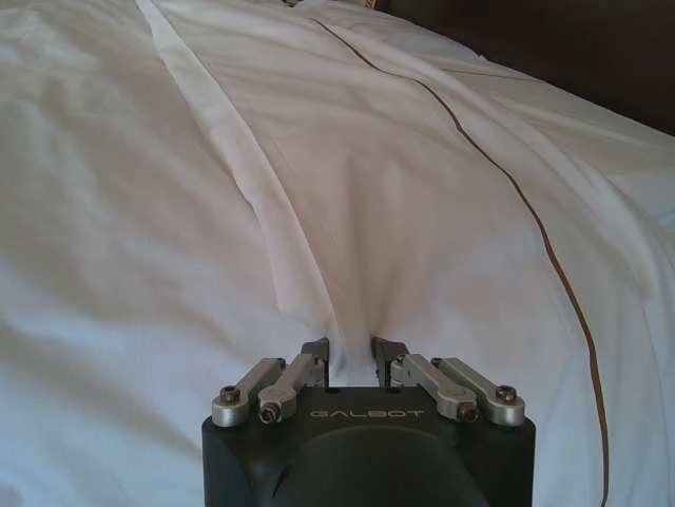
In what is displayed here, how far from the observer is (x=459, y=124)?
376 mm

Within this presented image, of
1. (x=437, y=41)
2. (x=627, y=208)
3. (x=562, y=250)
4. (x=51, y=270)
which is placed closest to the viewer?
(x=51, y=270)

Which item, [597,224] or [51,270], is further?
[597,224]

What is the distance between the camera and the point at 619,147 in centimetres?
53.0

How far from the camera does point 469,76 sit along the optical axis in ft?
2.39

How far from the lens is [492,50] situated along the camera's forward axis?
47.27 inches

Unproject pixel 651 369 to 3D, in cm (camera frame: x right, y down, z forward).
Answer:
(22.5, 8.0, 28.7)

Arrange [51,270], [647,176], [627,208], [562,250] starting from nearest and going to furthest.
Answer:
[51,270] → [562,250] → [627,208] → [647,176]

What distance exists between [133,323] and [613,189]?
391mm

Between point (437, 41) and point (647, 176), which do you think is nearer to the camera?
point (647, 176)

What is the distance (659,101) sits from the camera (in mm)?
785

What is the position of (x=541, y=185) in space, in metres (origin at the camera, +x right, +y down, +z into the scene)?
(0.176, -0.059, 0.343)

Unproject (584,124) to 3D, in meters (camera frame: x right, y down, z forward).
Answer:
(0.363, -0.189, 0.586)

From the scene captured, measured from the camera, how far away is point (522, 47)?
3.590 ft

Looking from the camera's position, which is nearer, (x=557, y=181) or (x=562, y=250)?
(x=562, y=250)

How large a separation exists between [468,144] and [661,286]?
0.19m

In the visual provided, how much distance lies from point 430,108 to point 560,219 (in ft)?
0.50

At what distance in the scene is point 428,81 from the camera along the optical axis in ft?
1.47

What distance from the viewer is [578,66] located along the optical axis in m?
0.94

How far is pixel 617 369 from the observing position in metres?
0.27

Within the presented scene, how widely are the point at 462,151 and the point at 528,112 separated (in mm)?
332

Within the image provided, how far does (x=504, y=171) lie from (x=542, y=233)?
0.06m

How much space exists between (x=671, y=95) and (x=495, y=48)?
1.798 feet
